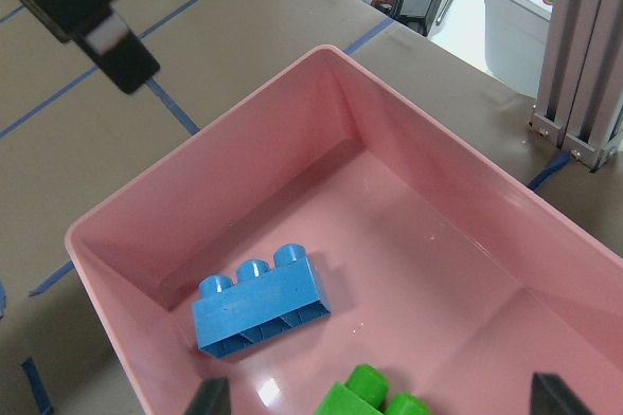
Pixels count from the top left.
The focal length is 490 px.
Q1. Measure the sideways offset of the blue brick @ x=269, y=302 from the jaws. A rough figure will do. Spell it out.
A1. left by six centimetres

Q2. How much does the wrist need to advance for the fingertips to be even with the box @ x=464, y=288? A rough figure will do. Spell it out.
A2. twenty centimetres

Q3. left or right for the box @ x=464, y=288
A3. right

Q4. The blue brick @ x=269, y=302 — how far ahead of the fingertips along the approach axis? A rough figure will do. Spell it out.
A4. twenty centimetres

